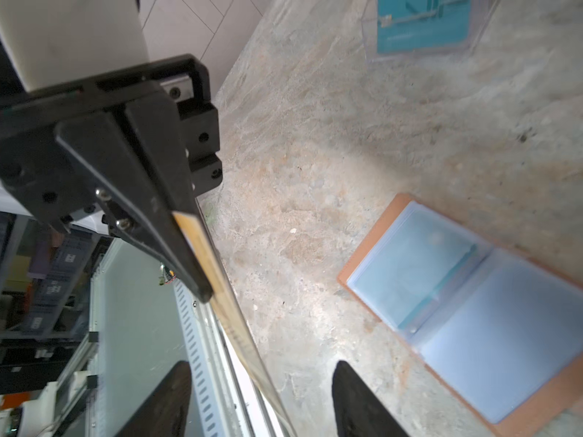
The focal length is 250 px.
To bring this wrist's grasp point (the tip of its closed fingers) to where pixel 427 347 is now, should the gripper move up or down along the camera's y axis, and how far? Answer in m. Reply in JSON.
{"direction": "down", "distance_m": 0.040}

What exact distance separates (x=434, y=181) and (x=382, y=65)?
0.158 meters

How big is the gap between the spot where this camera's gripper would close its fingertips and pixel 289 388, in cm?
21.4

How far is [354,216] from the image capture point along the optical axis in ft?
0.933

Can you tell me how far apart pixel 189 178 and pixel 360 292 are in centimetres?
20.2

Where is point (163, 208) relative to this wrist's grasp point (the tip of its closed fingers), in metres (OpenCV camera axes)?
(-0.033, -0.060, -0.004)

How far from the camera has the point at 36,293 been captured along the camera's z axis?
1776 mm

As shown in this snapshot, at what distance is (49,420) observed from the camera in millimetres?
599

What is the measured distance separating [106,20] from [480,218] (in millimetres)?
270

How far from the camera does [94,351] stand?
591 mm

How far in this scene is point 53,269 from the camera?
1.738 metres

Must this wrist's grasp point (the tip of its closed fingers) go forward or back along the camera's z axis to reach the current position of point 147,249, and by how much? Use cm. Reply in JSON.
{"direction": "forward", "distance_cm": 2.0}

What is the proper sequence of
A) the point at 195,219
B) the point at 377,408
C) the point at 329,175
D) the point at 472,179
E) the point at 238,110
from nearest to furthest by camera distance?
the point at 377,408 < the point at 195,219 < the point at 472,179 < the point at 329,175 < the point at 238,110

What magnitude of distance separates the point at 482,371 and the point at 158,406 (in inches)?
8.54

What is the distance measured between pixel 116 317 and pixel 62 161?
652 mm

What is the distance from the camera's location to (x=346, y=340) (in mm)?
249

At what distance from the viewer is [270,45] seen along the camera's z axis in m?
0.485

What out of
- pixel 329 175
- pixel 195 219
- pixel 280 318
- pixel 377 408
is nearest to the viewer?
pixel 377 408

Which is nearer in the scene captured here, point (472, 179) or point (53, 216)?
point (53, 216)

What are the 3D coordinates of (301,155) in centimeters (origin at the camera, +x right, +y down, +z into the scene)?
(1.1, -8.1, 35.8)

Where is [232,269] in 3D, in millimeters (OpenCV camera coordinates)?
(-95, 76, 374)

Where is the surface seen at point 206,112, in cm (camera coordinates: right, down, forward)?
(-4.8, -5.5, 13.4)

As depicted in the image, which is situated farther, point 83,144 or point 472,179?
point 472,179

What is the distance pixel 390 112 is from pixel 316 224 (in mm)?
141

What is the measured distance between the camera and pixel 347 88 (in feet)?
1.126

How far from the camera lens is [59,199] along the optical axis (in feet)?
0.335

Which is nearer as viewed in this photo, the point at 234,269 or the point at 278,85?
the point at 234,269
